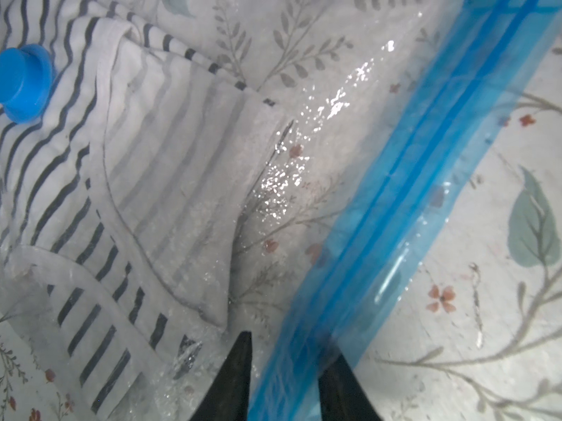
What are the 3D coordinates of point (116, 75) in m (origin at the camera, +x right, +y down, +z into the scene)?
(-0.097, -0.075, 0.140)

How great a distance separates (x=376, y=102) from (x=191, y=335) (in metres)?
0.14

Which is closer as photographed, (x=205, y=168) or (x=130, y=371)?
(x=205, y=168)

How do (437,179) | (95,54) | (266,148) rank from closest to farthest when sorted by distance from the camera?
(437,179) < (266,148) < (95,54)

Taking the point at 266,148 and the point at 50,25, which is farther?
the point at 50,25

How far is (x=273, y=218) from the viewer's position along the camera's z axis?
4.54 inches

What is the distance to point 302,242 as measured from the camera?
4.36 inches

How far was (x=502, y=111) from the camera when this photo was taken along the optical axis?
0.281ft

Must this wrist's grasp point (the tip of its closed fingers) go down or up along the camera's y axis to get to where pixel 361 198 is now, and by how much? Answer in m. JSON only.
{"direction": "up", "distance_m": 0.055}

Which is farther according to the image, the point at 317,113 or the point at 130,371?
the point at 130,371

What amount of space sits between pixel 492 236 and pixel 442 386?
0.06 m

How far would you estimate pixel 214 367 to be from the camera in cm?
12.6

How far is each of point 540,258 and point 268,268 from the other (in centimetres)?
10.4

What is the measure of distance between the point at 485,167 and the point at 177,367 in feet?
0.57

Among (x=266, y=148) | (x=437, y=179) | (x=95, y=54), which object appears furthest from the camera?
(x=95, y=54)

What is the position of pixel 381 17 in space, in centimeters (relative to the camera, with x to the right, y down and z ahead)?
(4.3, -7.7, 10.0)

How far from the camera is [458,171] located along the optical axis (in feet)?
0.29

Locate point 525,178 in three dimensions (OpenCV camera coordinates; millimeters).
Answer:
(88, -11, 84)

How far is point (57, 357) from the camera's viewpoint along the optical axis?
0.559 ft

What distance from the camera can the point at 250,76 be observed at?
11.9 centimetres

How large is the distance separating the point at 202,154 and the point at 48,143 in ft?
0.41

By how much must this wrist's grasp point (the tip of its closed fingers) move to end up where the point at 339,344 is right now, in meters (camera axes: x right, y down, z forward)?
(0.025, 0.005, 0.007)

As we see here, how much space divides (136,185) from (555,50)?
191 mm

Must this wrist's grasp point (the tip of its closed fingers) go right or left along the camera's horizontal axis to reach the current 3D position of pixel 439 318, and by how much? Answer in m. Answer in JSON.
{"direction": "right", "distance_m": 0.062}

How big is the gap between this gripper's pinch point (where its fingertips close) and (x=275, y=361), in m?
0.03

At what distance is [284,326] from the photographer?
11.3 cm

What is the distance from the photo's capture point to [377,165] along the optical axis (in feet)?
0.33
